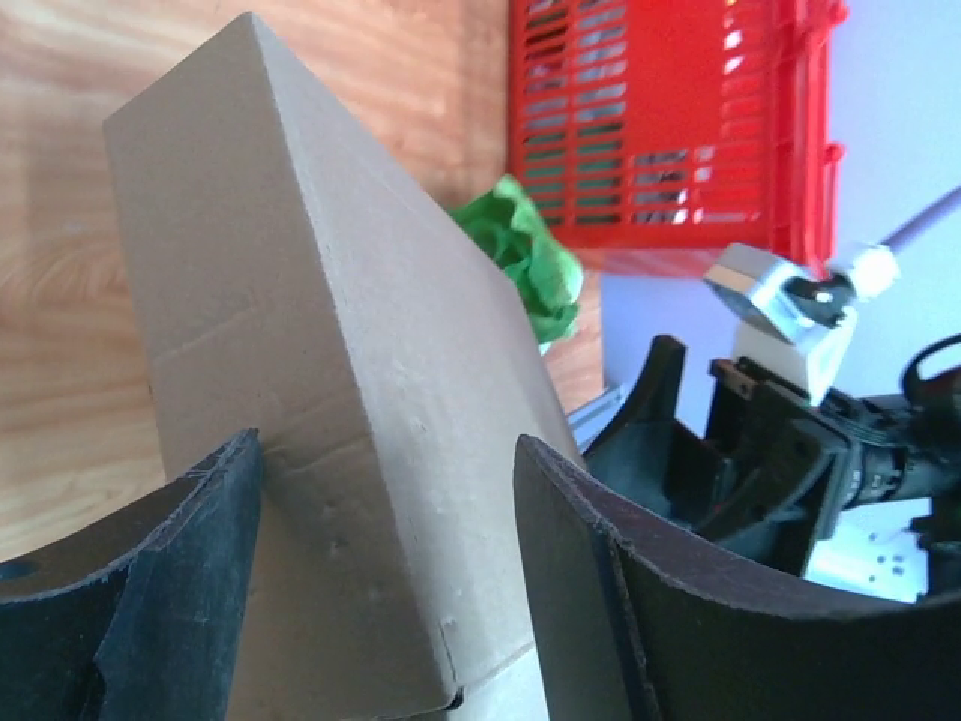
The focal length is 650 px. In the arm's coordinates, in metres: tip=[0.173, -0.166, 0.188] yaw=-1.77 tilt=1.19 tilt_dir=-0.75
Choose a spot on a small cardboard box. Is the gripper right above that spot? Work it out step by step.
Small cardboard box: at (334, 319)
Going straight down, the gripper lands at: (389, 443)
Offset right in the picture ≈ -0.006 m
Offset up in the picture ≈ 0.028 m
Picture right, in the arm's axes = (cos(yaw), sin(yaw)) = (cos(-1.77), sin(-1.77)) = (-0.198, -0.980)
Picture up, in the arm's axes = (-sin(yaw), cos(yaw)) = (0.980, -0.198)
Move = offset right * picture right + offset up * picture up = -0.006 * (-0.198, -0.980) + 0.028 * (0.980, -0.198) = (0.029, 0.000) m
New position = tip + move = (0.173, -0.166) + (0.029, 0.000) = (0.202, -0.166) m
Distance to move = sqrt(0.029^2 + 0.000^2) = 0.029 m
Lined up (within 0.02 m)? 0.029 >= 0.02, so no
